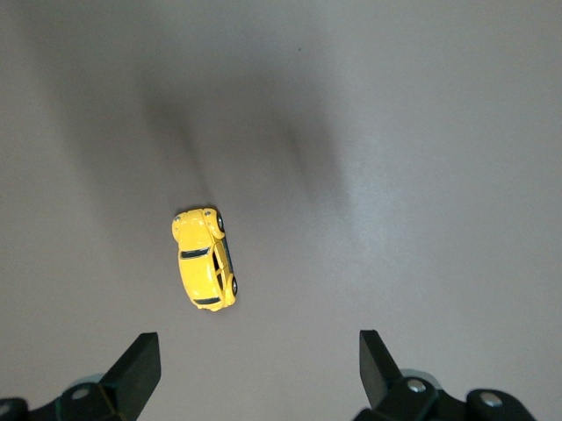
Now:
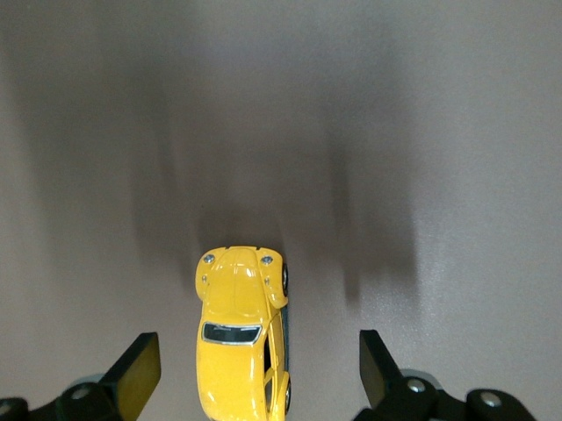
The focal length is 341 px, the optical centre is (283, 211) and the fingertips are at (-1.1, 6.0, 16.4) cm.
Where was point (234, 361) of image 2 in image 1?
[198, 266]
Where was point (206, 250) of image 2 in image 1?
[175, 214]
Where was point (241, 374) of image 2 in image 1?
[203, 271]
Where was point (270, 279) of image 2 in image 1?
[210, 223]
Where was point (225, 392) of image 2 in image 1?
[196, 281]
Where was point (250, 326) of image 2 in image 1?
[204, 248]
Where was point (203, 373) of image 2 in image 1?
[184, 275]
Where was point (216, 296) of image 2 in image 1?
[184, 237]
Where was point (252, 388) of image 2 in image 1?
[209, 277]
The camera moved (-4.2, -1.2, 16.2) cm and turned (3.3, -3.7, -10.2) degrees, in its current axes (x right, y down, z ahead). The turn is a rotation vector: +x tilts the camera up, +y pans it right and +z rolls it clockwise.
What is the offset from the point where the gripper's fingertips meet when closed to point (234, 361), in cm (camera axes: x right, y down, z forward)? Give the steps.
Match in image 1: (198, 266)
Lens distortion: small
Corrected for the turn = (198, 266) rotated by (-3.3, 3.7, 10.2) degrees = (210, 271)
Parallax in y = 271 - 361 = -90 px
Pixels from centre = 271 - 211 = 60 px
Depth = (focal length · move down - pixels from centre · move ahead) / parallax = (341 · (-1.2) - 60 · 16.2) / (-90) = (-409.2 - 972) / (-90) = -1381.2 / (-90) = 15.3 cm
Right of the camera = (x - centre x) · depth / focal length = (234 - 283) · 15.3 / 341 = -2.2 cm
Down from the camera = (y - centre y) · depth / focal length = (361 - 211) · 15.3 / 341 = 6.7 cm
From the fingertips = (right, down, depth) - fingertips = (-2.2, 6.7, 15.3) - (-1.1, 6.0, 16.4) = (-1.1, 0.7, -1.1) cm
Would the fingertips close on that exact spot? yes
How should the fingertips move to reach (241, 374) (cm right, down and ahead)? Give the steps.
Match in image 1: (203, 271)
Lens distortion: small
Corrected for the turn = (203, 271) rotated by (-3.3, 3.7, 10.2) degrees = (214, 277)
Parallax in y = 277 - 374 = -97 px
Pixels from centre = 277 - 211 = 66 px
Depth = (focal length · move down - pixels from centre · move ahead) / parallax = (341 · (-1.2) - 66 · 16.2) / (-97) = (-409.2 - 1069.2) / (-97) = -1478.4 / (-97) = 15.2 cm
Right of the camera = (x - centre x) · depth / focal length = (241 - 283) · 15.2 / 341 = -1.9 cm
Down from the camera = (y - centre y) · depth / focal length = (374 - 211) · 15.2 / 341 = 7.3 cm
From the fingertips = (right, down, depth) - fingertips = (-1.9, 7.3, 15.2) - (-1.1, 6.0, 16.4) = (-0.8, 1.3, -1.2) cm
Would the fingertips close on that exact spot? maybe
